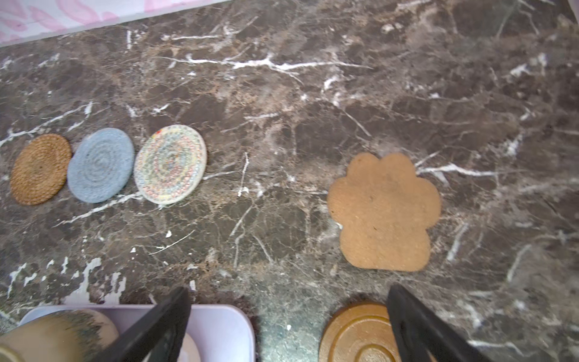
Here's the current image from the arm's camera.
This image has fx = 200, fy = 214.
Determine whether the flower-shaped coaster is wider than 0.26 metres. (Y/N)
N
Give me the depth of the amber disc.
0.201 metres
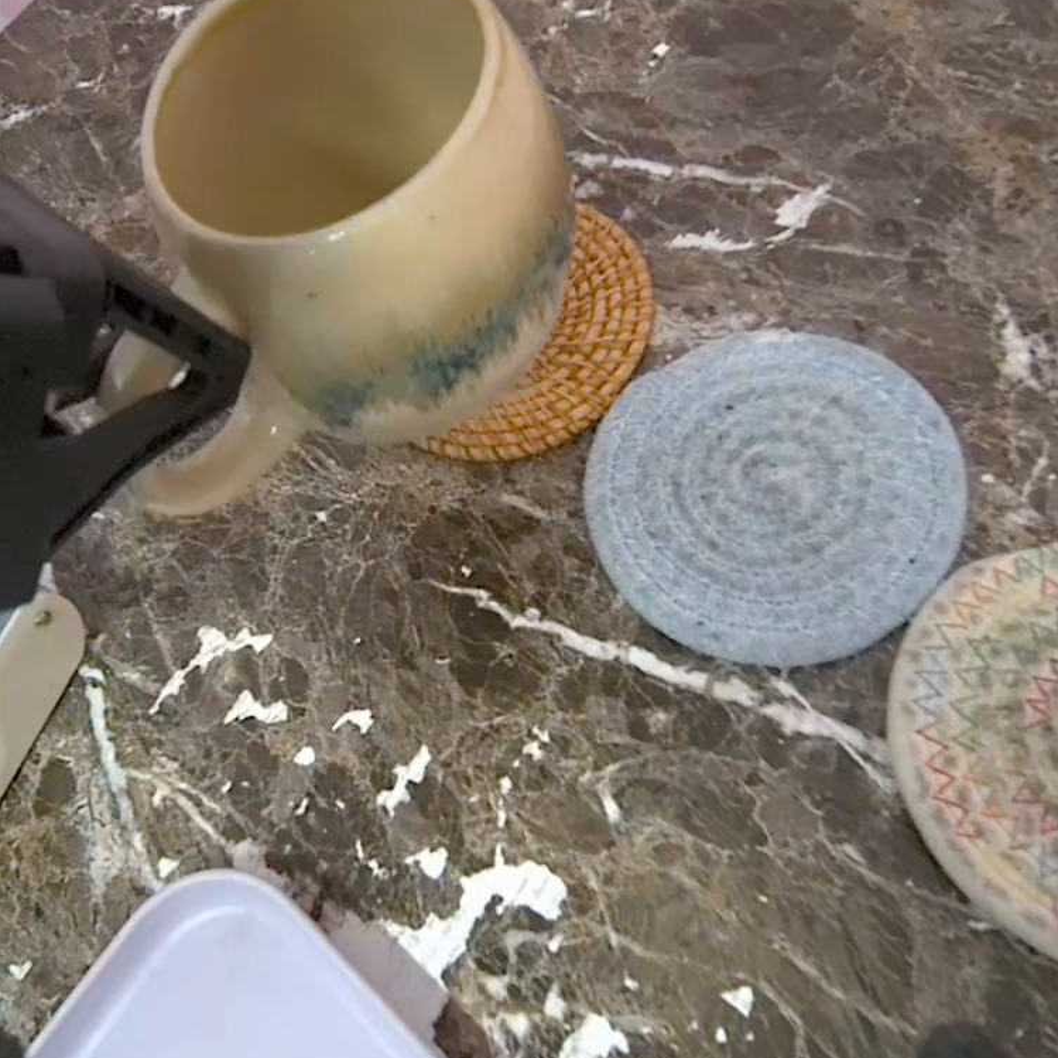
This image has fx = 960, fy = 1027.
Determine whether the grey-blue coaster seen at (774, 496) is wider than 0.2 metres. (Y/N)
N
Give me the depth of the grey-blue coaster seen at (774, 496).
0.282 metres
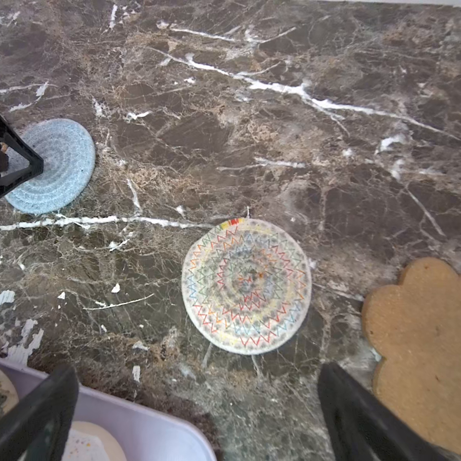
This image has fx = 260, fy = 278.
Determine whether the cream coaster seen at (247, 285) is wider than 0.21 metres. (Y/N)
N
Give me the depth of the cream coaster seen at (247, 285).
0.216 metres
